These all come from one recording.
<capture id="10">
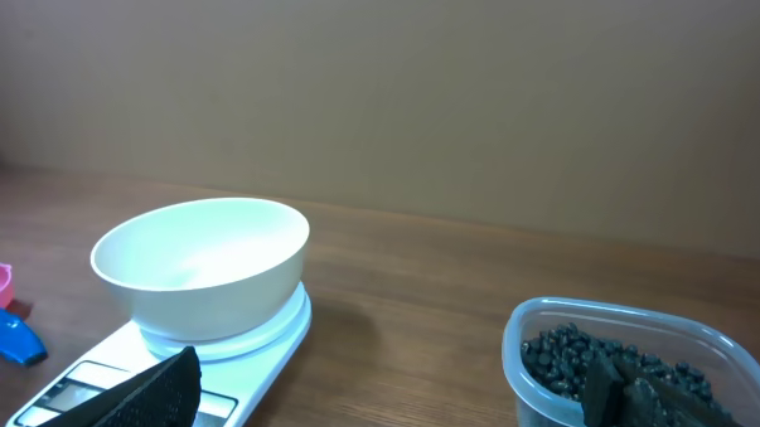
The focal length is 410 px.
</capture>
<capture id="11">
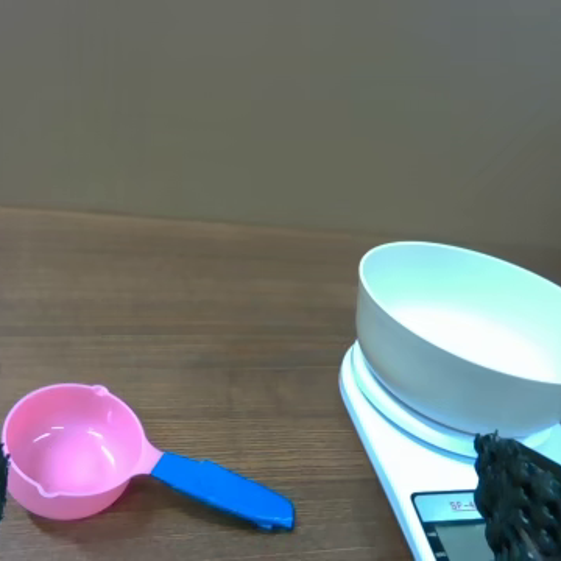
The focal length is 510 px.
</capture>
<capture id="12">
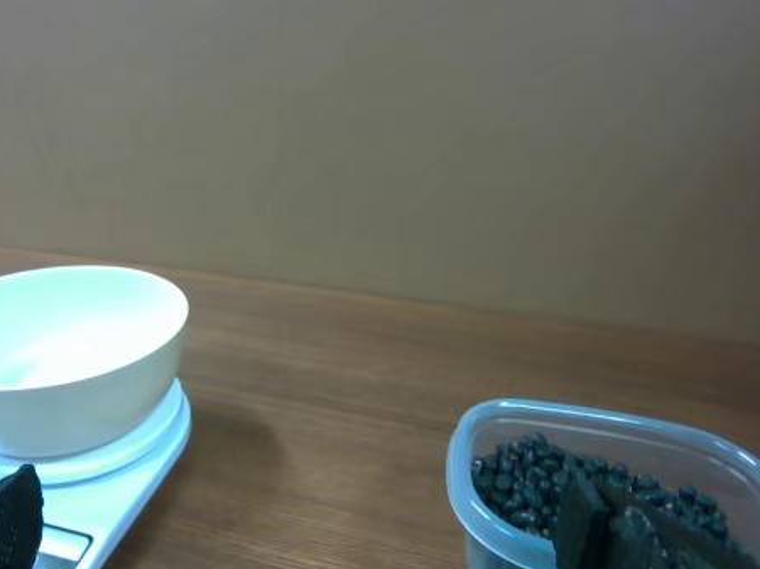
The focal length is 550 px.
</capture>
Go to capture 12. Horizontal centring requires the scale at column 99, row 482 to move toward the right.
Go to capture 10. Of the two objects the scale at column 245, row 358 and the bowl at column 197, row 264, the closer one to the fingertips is the scale.
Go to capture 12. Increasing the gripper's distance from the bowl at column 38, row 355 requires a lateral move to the right.
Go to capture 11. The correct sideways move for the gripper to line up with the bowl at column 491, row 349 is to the right.
